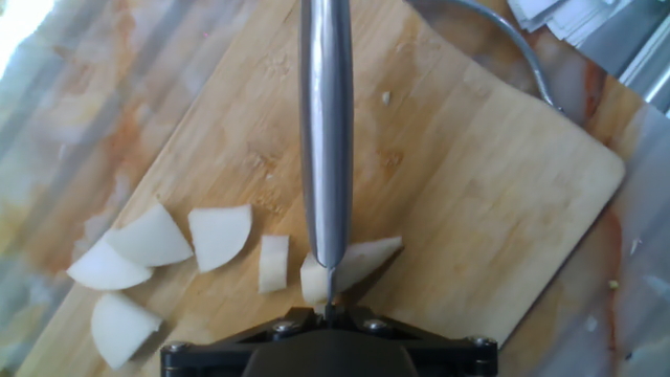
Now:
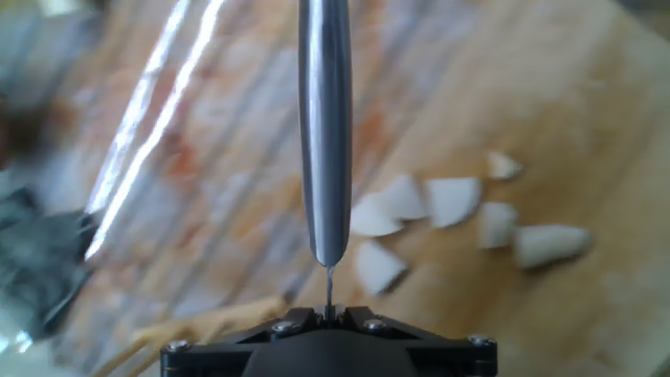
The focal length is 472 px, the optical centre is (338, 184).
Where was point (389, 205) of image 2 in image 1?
[139, 245]
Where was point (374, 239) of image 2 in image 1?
[116, 292]
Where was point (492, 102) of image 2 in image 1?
[264, 113]
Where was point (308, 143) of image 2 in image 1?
moved
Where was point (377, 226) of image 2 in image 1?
[119, 276]
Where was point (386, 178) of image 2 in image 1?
[135, 209]
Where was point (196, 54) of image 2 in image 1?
out of view
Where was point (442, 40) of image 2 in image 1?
[204, 32]
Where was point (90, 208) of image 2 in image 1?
out of view
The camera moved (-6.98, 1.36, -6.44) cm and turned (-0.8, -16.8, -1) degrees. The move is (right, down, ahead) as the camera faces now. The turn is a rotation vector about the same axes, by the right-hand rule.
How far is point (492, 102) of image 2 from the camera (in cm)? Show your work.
Same point in image 1: (264, 113)
Lens distortion: small
Without the rotation = (264, 113) rotated by (0.8, 16.8, 1) degrees = (405, 106)
Parallax in x = 405 - 492 = -87 px
Pixels from centre = 405 - 338 = 67 px
Depth = (focal length * move right - pixels from centre * move ahead) / parallax = (472 * (-6.98) - 67 * (-6.44)) / (-87) = (-3294.56 - (-431.48)) / (-87) = -2863.08 / (-87) = 32.9 cm
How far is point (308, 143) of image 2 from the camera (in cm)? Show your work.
Same point in image 1: it moved, so can't triangulate
Depth by eye ~ 14.9 cm
